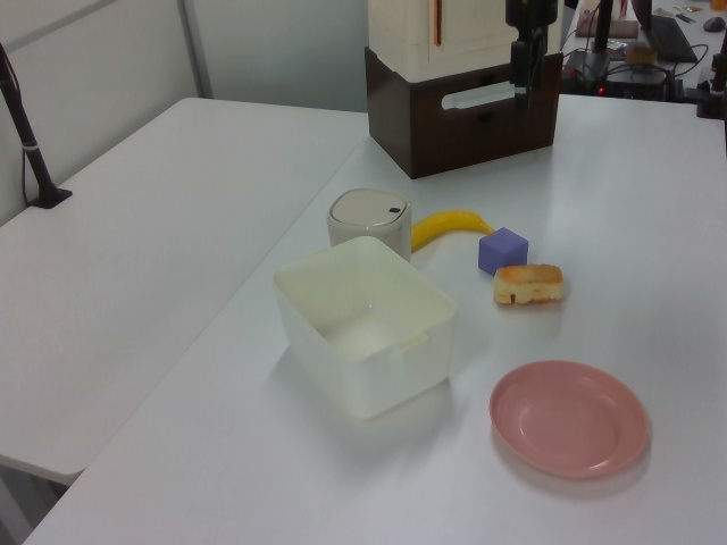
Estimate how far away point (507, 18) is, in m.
1.022
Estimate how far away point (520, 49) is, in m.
0.994
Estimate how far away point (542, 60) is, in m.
1.101
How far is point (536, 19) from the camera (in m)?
0.995
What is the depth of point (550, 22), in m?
1.003
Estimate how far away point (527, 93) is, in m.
1.046
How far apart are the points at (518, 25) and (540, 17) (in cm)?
3.2
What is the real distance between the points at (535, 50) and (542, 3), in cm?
6.8
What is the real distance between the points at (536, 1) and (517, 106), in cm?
15.3
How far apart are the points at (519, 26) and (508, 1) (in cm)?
4.0
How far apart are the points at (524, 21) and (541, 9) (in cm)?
2.7
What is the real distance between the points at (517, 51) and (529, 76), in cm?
4.8
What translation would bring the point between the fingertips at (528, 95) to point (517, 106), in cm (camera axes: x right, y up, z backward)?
-2.6, -2.4, 3.4
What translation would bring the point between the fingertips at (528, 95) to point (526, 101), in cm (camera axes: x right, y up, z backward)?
-1.4, -2.0, 4.4
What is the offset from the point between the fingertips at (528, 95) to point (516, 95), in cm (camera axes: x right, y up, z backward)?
-2.9, -1.1, 4.3
